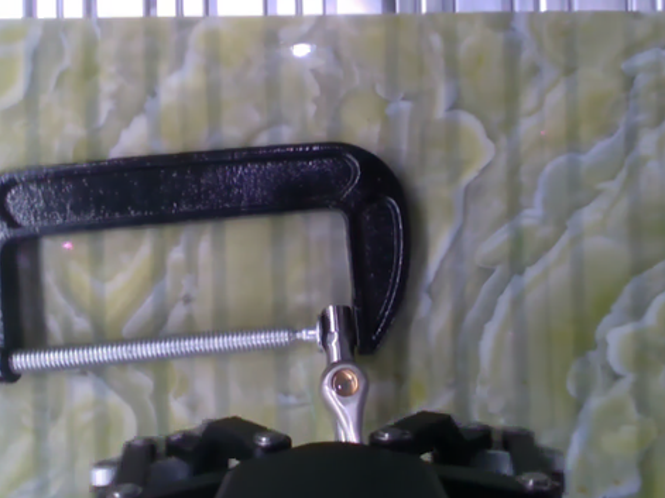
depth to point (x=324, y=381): 13.8 inches
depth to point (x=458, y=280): 16.6 inches
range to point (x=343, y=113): 16.6 inches
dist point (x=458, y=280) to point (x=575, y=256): 3.1 inches
